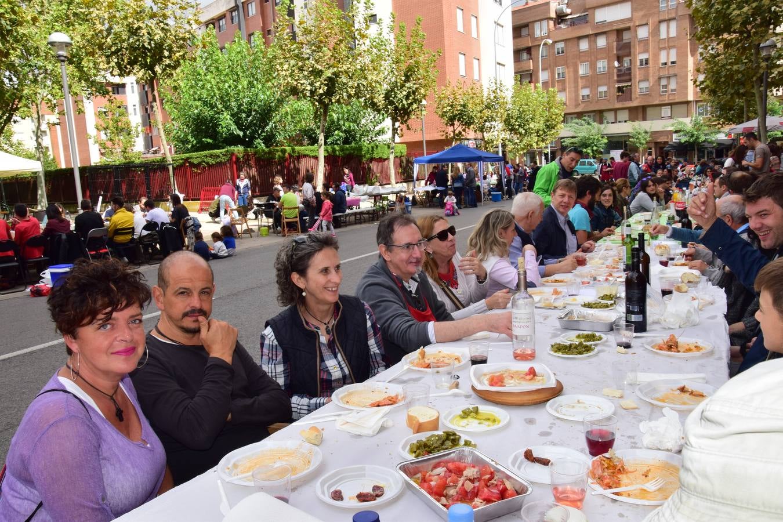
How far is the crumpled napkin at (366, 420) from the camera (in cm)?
239.6
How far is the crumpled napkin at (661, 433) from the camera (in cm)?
206.6
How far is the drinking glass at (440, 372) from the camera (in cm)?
285.2
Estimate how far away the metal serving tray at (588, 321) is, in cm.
373.0
